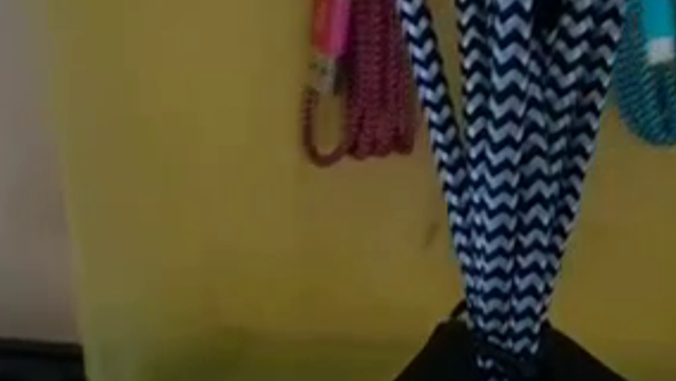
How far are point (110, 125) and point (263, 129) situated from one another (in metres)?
0.047

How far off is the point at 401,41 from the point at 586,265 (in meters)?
0.093

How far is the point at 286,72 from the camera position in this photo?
0.762 feet

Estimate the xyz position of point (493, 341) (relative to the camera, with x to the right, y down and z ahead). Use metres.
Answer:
(0.019, 0.018, 0.090)

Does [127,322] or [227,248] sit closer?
[127,322]

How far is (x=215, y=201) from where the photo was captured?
0.815ft

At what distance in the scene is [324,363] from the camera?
0.257 m

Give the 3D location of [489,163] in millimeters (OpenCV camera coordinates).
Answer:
(17, -3, 87)

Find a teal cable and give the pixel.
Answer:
[655,41]

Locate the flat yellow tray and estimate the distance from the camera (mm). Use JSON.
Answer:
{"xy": [215, 279], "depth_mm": 256}

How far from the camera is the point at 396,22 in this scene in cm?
20.9

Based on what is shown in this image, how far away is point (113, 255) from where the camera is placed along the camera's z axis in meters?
0.214

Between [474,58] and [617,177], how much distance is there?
0.156m

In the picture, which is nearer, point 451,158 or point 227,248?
point 451,158

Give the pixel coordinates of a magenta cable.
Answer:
[346, 17]

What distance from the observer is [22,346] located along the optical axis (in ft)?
0.897

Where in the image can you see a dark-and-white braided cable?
[486, 86]

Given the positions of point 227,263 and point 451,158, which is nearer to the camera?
point 451,158

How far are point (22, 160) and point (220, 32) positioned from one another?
0.077 m

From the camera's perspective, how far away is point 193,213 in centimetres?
25.1

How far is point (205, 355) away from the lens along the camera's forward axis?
25.6cm
